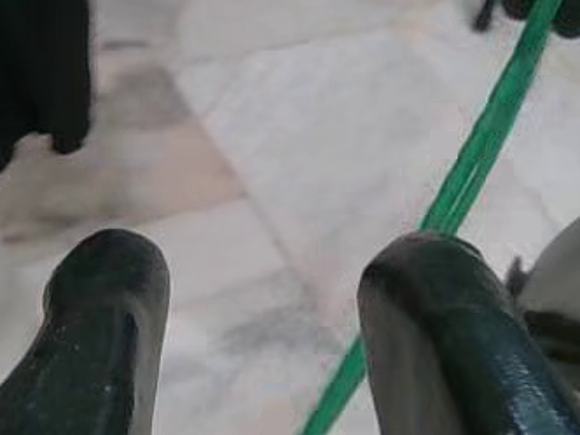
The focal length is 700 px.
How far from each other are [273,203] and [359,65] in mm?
250

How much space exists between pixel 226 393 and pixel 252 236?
0.650 feet

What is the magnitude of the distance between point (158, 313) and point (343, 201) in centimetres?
81.3

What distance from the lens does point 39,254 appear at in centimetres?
83.8

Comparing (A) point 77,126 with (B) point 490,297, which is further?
(A) point 77,126

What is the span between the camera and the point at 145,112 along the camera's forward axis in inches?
36.85

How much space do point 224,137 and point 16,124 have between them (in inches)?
10.83

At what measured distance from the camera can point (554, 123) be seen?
0.98 meters

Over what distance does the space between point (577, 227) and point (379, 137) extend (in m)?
0.56

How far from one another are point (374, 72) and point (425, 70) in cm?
7.0

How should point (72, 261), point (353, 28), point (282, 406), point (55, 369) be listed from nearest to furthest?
1. point (55, 369)
2. point (72, 261)
3. point (282, 406)
4. point (353, 28)

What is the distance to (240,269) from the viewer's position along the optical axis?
84.5 centimetres

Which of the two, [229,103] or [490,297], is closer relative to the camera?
[490,297]

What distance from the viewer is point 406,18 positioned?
1.04 m

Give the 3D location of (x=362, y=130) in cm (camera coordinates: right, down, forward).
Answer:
(9.3, -11.5, 94.9)

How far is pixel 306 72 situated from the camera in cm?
98.5

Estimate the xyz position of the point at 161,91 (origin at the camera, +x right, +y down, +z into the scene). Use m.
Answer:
(-0.178, -0.172, 0.952)

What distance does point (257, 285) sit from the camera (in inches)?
32.96

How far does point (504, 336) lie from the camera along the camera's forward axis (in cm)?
7.3

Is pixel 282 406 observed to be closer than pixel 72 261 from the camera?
No

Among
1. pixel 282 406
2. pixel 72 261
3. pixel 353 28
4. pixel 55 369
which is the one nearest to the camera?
pixel 55 369

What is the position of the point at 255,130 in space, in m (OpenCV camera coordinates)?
(-0.048, -0.115, 0.935)

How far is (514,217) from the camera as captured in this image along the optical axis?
913mm
